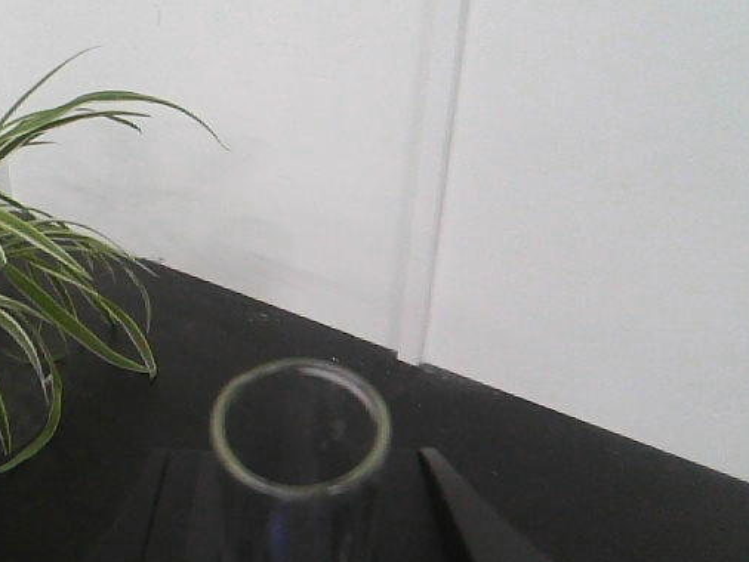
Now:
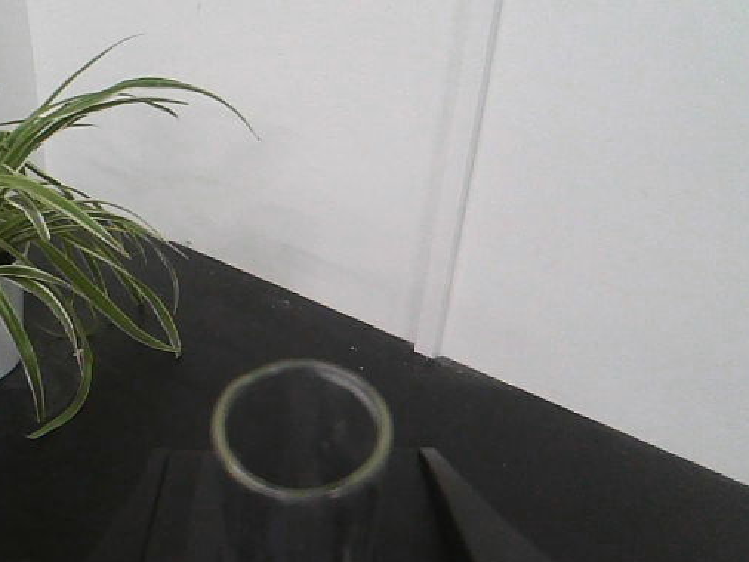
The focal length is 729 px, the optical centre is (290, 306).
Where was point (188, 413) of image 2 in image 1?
[166, 437]
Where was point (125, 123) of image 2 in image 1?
[86, 139]
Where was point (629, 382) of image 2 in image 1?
[617, 380]
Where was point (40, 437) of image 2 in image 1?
[9, 470]
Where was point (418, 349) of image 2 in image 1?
[400, 357]
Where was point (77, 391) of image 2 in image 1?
[47, 419]
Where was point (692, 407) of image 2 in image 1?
[682, 402]
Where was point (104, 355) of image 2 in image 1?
[74, 381]
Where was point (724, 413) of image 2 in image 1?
[715, 407]
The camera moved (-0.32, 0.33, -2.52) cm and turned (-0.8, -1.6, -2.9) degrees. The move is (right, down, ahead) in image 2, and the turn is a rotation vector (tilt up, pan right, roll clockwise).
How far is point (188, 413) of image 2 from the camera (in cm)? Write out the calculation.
Match in image 1: (166, 437)
Lens distortion: small
Corrected for the turn = (166, 437) rotated by (0.8, 1.6, 2.9) degrees = (181, 420)
Shift in x = 181 - 188 = -7 px, too small to triangulate
Estimated depth: about 72.6 cm
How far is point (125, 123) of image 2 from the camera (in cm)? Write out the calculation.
Match in image 1: (86, 139)
Lens distortion: small
Corrected for the turn = (86, 139) rotated by (0.8, 1.6, 2.9) degrees = (116, 120)
Shift in x = 116 - 125 = -9 px, too small to triangulate
Estimated depth: about 105.4 cm
